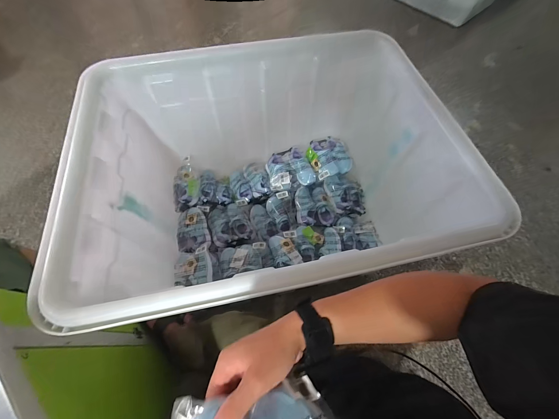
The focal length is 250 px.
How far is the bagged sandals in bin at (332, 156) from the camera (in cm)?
109.3
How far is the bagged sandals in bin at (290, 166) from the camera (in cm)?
108.8
